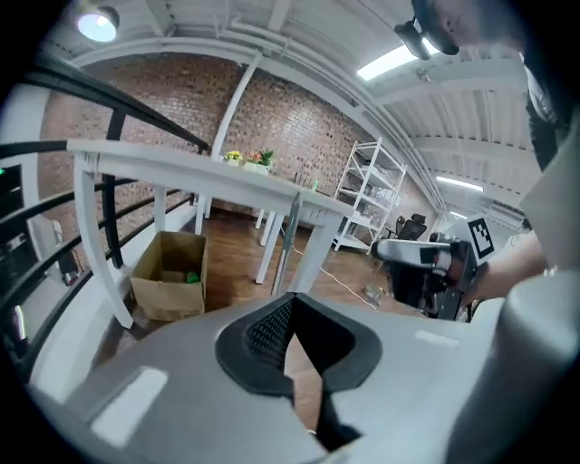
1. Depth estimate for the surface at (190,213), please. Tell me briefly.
The camera is 142 centimetres from the surface at (190,213).
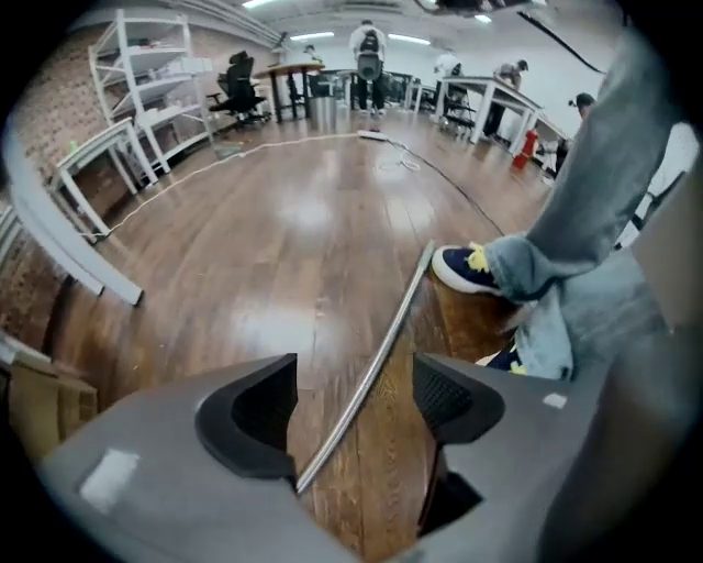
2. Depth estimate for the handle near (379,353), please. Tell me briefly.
The camera is 25 centimetres from the handle near (379,353).
